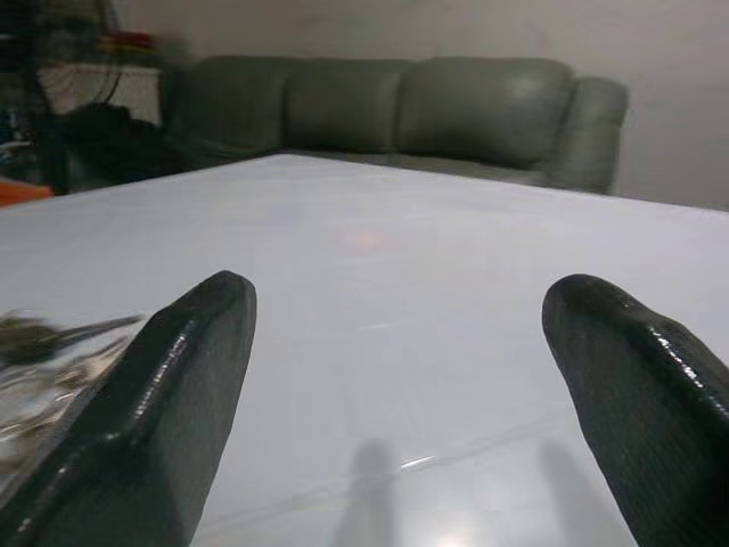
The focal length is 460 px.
Query: Distance of pixel column 668, row 383 from the lens? Reply in plain English.
Result: 6.5 centimetres or so.
Query: Distance of pixel column 635, row 496 from the lens? Reply in plain English.
Result: 7.2 centimetres or so.
Query: Distance of pixel column 90, row 333 from the lens? Reply in plain English.
Result: 31.5 centimetres or so.
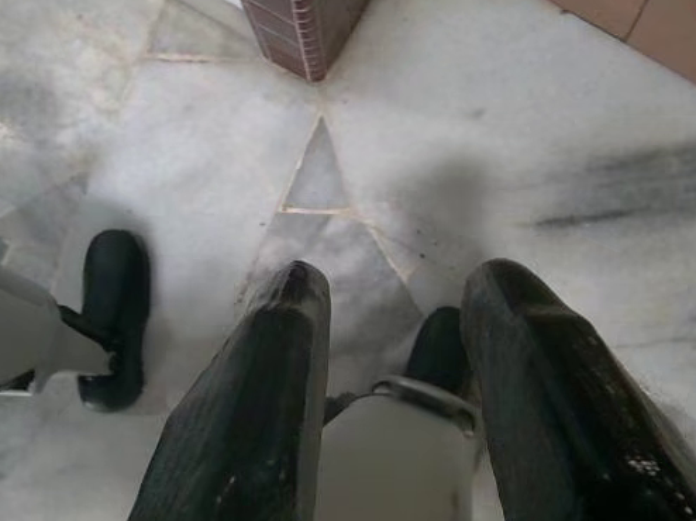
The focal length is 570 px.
Query: Distance of pixel column 691, row 296 from the lens? Reply in plain English.
Result: 64.0 centimetres or so.
Query: Distance of pixel column 265, row 64 from the lens? Reply in plain English.
Result: 64.3 centimetres or so.
Query: Distance of pixel column 128, row 121 from the lens? Reply in plain English.
Result: 64.9 centimetres or so.
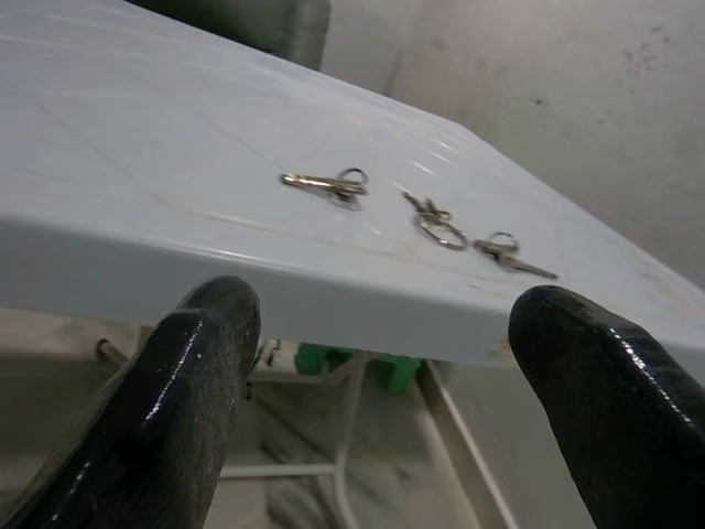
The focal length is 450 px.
Query: Distance of pixel column 296, row 311 from the lens? Reply in plain English.
Result: 22.3 centimetres or so.
Query: Distance of pixel column 213, row 409 from the lens? Reply in plain English.
Result: 7.4 centimetres or so.
Query: Distance of pixel column 93, row 348 from the lens? Reply in plain English.
Result: 103.9 centimetres or so.
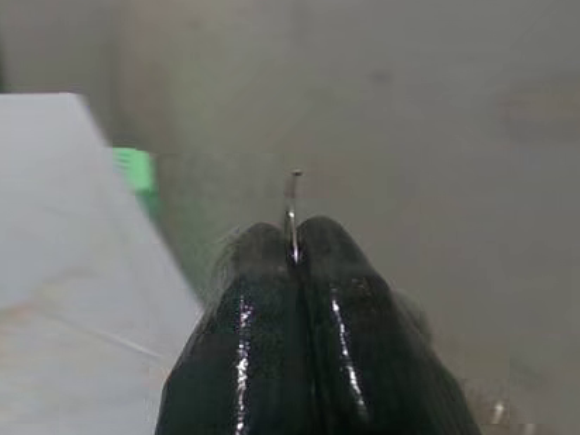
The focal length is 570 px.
Query: Distance of pixel column 221, row 351 from the lens? Reply in plain English.
Result: 6.4 centimetres or so.
Query: Distance of pixel column 393, row 328 from the lens? Reply in plain English.
Result: 6.8 centimetres or so.
Query: Distance of pixel column 31, row 231 from the lens? Reply in plain English.
Result: 40.2 centimetres or so.
